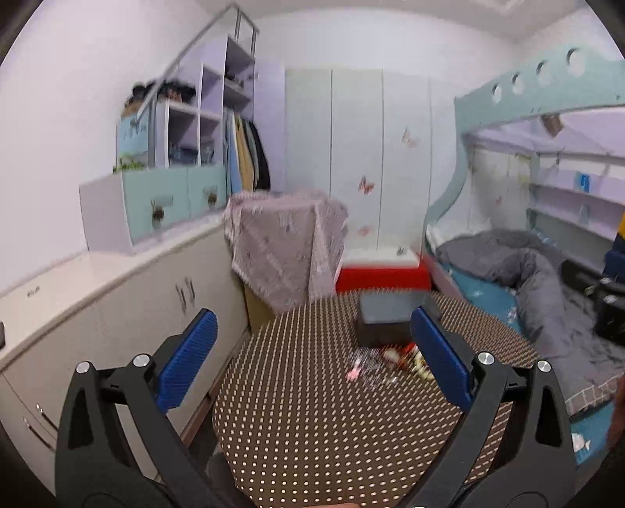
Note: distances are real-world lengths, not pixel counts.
est. distance the spot at pixel (490, 342) to the spot at pixel (252, 237): 1.1 m.
est. distance the spot at pixel (232, 356) to the spot at pixel (447, 92): 2.5 m.
est. distance the spot at pixel (208, 92) to the spot at pixel (344, 75): 1.0 m.
